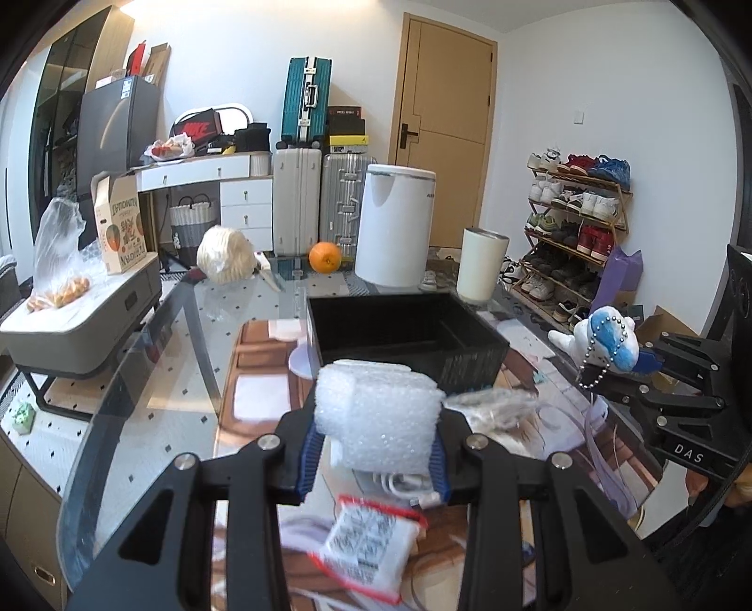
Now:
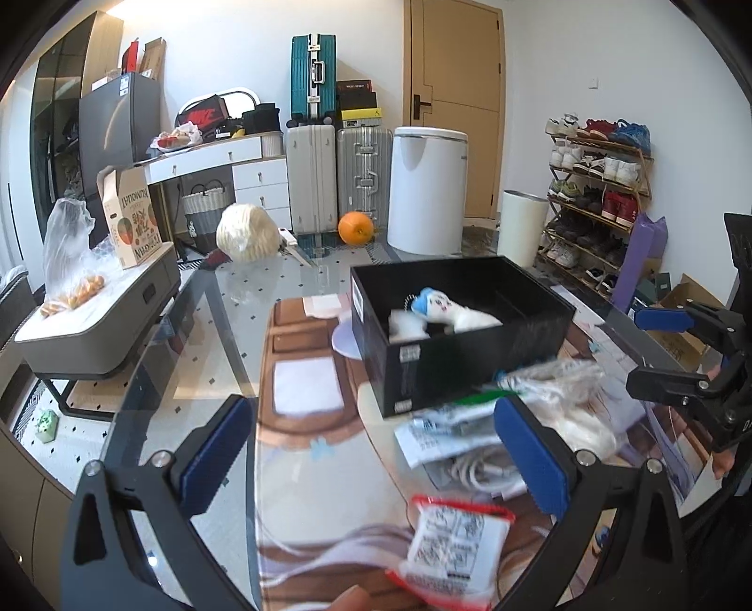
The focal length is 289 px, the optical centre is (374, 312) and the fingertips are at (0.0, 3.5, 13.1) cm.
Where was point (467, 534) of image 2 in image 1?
[379, 530]
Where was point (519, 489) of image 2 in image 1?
[436, 500]
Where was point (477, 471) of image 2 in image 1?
[397, 480]
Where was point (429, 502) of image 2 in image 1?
[352, 502]
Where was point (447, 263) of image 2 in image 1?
[394, 298]
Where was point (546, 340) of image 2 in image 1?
[479, 371]
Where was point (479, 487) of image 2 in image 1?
[397, 493]
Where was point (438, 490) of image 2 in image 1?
[363, 493]
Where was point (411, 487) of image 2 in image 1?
[340, 488]
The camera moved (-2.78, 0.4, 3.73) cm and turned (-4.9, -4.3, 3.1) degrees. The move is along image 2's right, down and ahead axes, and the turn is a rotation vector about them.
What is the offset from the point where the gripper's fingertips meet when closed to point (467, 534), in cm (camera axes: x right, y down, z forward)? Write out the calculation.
Same point in image 1: (379, 530)
Lens distortion: too large to triangulate
Depth by eye ≈ 11.2 cm
Right of the camera ≈ 4.9 cm
Down from the camera ≈ 11.6 cm
Offset = (right, down, depth) − fingertips = (4.9, 11.6, 11.2) − (0.0, 3.5, 13.1) = (4.9, 8.1, -1.9) cm
Between the fingers? no
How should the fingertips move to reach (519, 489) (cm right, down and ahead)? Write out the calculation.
Same point in image 1: (436, 500)
Lens distortion: too large to triangulate
Depth by eye ≈ 13.8 cm
Right of the camera ≈ 9.0 cm
Down from the camera ≈ 11.0 cm
Offset = (right, down, depth) − fingertips = (9.0, 11.0, 13.8) − (0.0, 3.5, 13.1) = (9.0, 7.5, 0.7) cm
Between the fingers? no
